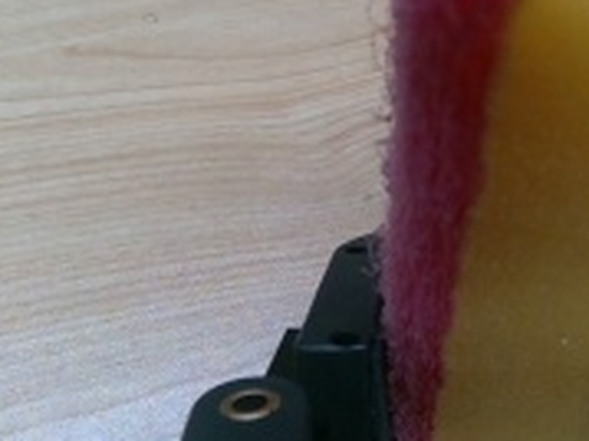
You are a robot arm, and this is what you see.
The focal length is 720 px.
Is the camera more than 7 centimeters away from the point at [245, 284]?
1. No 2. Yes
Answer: 2
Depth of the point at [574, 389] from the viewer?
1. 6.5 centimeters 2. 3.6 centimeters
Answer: 1
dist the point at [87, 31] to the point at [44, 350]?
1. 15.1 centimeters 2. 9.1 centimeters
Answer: 2
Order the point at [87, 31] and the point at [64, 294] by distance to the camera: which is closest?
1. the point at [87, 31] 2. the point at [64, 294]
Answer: 2
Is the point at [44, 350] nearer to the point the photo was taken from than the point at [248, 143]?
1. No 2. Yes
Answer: 2
